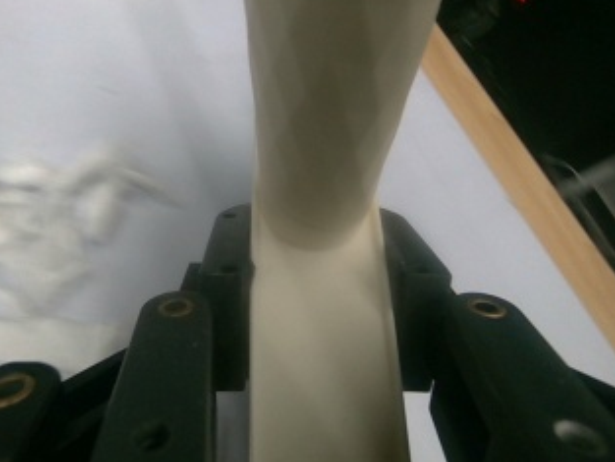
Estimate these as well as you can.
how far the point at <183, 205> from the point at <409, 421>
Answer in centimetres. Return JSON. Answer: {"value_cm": 11.6}
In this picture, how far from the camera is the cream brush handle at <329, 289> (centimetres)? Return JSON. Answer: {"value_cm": 8.7}
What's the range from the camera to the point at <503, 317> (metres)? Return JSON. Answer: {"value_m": 0.073}
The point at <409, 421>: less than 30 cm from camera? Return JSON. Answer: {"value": true}
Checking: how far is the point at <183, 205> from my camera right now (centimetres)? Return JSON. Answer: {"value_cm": 15.4}
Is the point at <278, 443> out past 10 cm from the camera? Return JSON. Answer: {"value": false}
